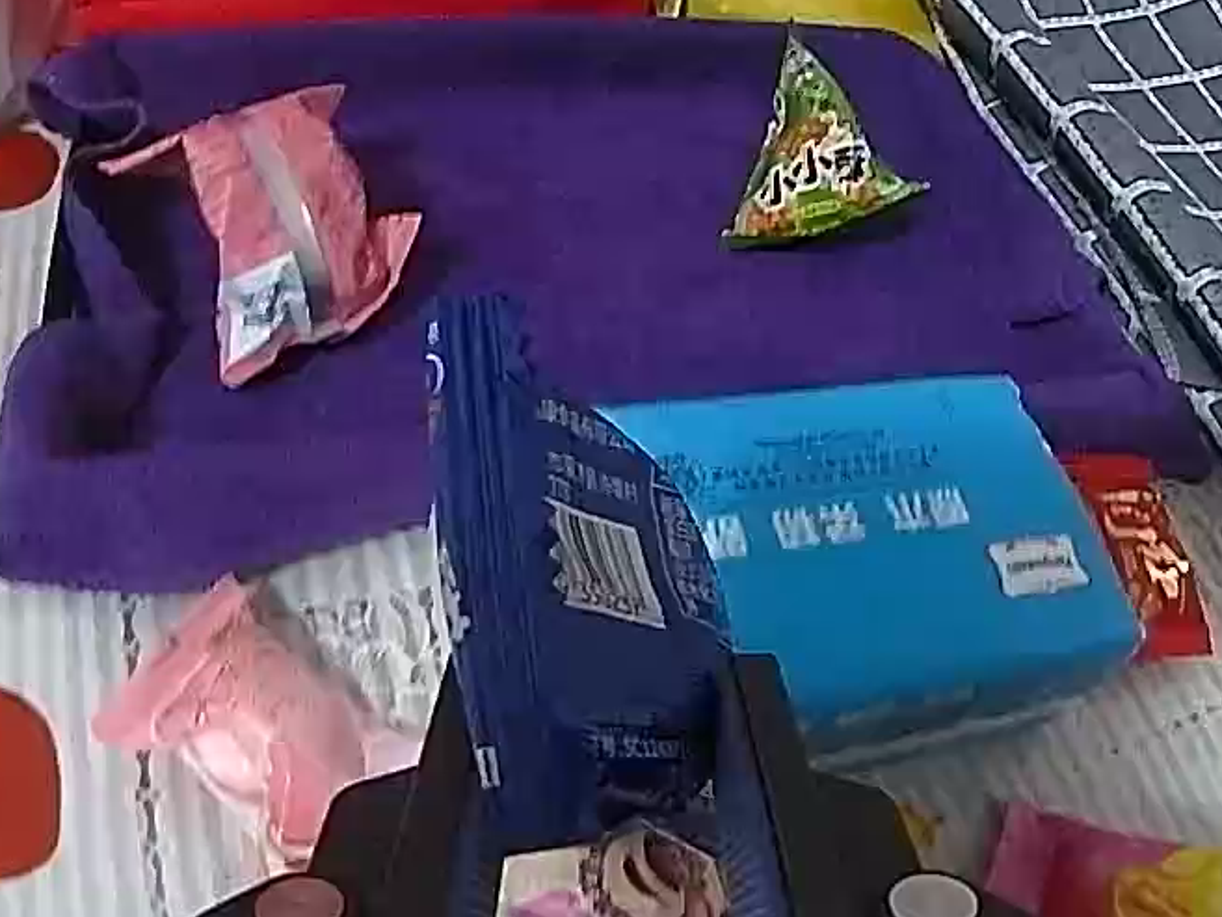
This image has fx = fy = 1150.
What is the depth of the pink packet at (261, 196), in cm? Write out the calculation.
Physical size ≈ 7.5 cm
Opposite edges: (215, 115), (342, 336)
Size in pixels = √((342 - 215)² + (336 - 115)²) = 255 px
Distance from the camera = focal length × physical size / size in pixels = 1150 × 7.5 / 255 = 33.8 cm
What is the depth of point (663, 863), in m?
0.233
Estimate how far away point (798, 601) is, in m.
0.238
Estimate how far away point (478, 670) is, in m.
0.090
